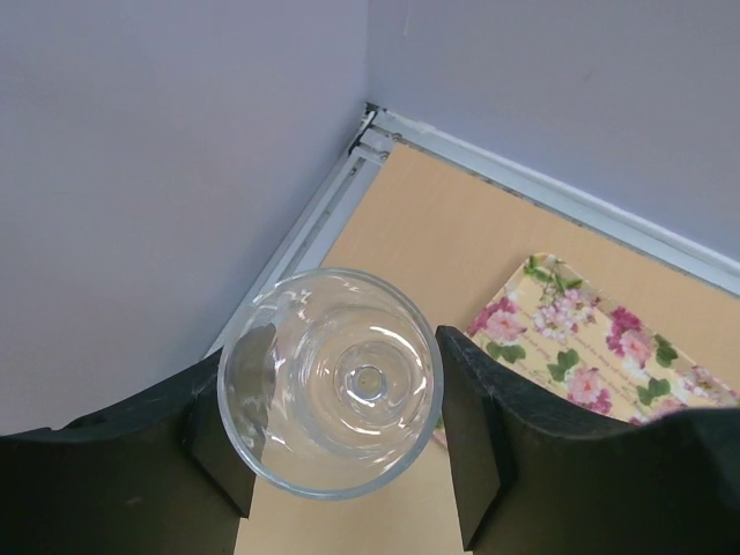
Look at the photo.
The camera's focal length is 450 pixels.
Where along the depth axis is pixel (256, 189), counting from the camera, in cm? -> approx. 39.8 centimetres
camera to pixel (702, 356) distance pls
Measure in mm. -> approx. 433 millimetres
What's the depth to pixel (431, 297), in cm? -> approx. 44.3 centimetres
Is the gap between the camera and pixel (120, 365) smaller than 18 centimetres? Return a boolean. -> false
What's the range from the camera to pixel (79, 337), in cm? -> approx. 28.1 centimetres
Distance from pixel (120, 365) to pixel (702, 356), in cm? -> approx. 51.7 centimetres
